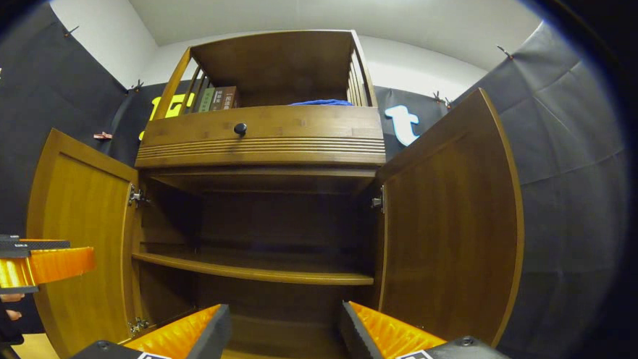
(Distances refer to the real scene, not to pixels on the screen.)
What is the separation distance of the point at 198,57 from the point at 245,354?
111.9 cm

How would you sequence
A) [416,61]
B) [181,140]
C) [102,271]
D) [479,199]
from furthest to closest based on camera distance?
[416,61], [181,140], [102,271], [479,199]

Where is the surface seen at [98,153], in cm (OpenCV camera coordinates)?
(-38.5, -6.9, 27.1)

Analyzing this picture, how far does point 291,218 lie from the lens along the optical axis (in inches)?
29.99

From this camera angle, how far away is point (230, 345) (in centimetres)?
42.8

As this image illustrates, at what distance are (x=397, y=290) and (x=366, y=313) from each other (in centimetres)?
21.9

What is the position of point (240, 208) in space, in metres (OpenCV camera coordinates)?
(-0.274, 0.114, 0.767)

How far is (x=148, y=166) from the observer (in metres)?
0.42

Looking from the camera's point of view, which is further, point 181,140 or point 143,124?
point 143,124

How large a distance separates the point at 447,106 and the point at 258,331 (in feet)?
5.31

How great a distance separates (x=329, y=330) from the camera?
61.0 cm

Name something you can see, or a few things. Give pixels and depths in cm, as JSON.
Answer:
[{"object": "shoe cabinet", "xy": [261, 224], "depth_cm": 75.0}]

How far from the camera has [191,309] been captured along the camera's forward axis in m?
0.59

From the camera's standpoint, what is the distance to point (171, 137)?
1.473 feet

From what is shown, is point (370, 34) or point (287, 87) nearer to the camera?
point (287, 87)

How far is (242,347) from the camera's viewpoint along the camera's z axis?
0.43m

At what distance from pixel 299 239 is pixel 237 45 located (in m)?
0.82

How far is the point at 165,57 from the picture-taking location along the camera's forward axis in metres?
1.58
